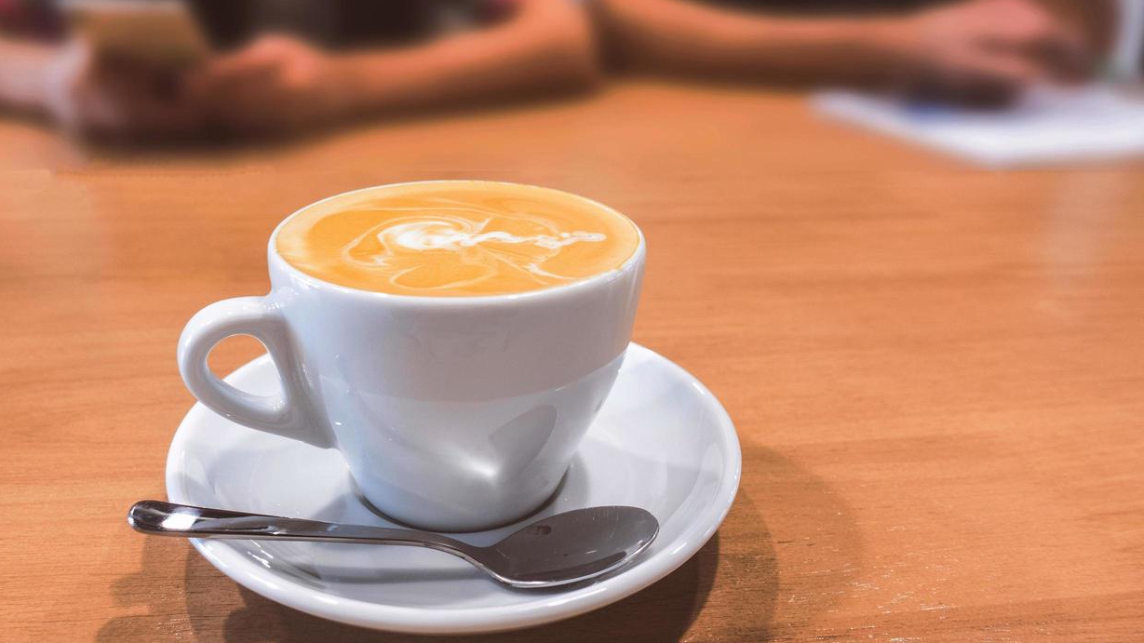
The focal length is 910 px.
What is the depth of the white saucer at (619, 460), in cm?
33.5
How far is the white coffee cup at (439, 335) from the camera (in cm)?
32.2
